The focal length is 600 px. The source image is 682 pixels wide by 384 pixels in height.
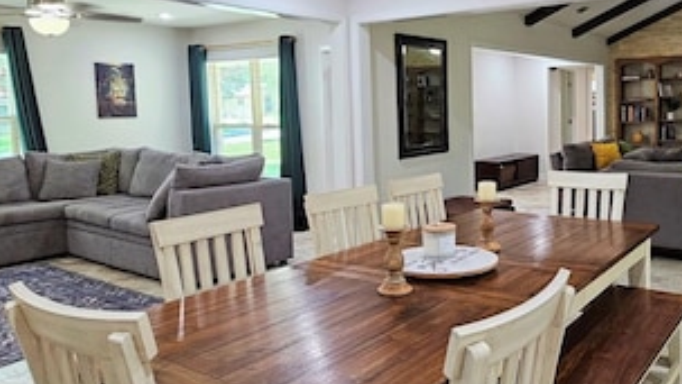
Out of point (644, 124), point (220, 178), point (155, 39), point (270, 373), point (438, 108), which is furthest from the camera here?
point (644, 124)

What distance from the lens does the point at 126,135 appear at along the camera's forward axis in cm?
794

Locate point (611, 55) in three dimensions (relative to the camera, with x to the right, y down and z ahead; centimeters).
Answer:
(481, -243, 986)

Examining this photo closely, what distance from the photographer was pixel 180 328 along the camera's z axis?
1745mm

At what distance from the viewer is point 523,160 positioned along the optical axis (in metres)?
9.60

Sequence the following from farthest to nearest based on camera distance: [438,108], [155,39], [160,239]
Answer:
[155,39] → [438,108] → [160,239]

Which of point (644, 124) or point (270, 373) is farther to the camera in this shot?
point (644, 124)

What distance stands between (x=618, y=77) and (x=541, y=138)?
1725mm

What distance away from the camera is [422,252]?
226 cm

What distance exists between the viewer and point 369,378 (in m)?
1.35

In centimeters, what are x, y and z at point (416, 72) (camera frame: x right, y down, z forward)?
(81, -124, 612)

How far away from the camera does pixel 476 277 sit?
6.59 ft

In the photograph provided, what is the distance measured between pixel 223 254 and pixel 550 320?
57.1 inches

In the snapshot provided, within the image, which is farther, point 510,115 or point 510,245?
point 510,115

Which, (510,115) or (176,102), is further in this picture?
(510,115)

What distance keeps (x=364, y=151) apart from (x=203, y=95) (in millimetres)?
3525

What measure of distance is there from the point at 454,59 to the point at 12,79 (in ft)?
15.4

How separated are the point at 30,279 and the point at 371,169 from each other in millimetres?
2859

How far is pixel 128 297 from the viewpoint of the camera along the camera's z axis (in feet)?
15.3

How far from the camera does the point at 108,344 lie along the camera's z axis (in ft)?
3.81

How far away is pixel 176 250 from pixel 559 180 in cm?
197

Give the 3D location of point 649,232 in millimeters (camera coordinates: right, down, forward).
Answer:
(1399, 185, 2522)

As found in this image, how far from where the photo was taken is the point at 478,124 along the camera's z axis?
949 centimetres
